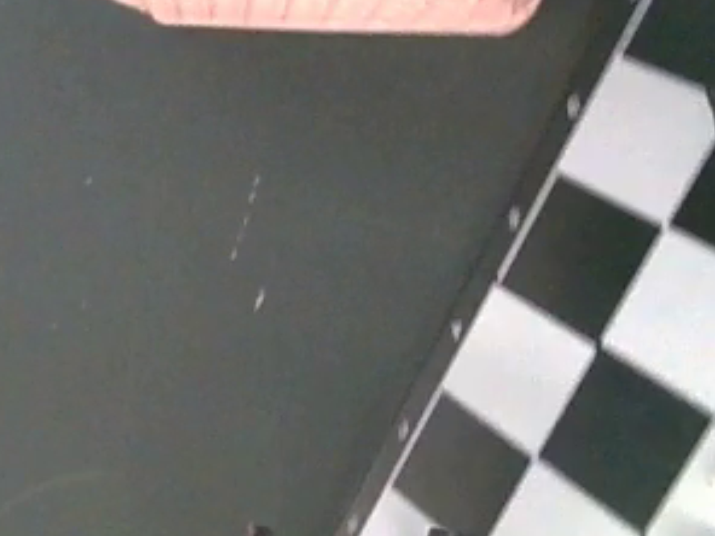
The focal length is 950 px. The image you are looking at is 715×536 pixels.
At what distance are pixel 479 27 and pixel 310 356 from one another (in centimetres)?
11.3

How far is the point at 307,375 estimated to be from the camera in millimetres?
301

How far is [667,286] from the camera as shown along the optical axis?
0.724 ft

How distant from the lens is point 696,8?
0.224 meters

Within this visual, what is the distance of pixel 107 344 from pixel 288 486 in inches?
4.13

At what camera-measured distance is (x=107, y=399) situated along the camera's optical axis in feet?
1.177

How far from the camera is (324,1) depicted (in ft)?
0.903

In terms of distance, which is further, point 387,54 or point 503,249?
point 387,54

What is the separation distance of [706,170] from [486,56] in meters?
0.081

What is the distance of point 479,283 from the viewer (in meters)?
0.251

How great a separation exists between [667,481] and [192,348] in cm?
17.6

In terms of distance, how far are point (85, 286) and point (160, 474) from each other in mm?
86

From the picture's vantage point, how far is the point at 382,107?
0.971ft

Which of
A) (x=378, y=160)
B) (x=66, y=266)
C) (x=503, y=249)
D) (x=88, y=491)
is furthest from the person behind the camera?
(x=66, y=266)

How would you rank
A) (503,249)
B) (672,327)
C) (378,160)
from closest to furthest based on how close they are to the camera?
(672,327), (503,249), (378,160)

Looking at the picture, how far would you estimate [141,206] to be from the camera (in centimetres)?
36.0

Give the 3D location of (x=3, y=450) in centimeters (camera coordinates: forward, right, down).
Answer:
(39.6, -15.0, 7.7)

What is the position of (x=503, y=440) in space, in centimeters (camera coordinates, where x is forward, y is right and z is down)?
(24.1, 3.7, 4.4)

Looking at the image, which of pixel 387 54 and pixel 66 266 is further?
pixel 66 266

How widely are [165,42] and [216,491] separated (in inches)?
6.72

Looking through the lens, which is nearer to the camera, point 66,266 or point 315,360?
point 315,360

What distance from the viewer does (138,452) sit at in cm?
34.5

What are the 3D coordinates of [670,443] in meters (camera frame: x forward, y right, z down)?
(0.216, 0.070, 0.040)
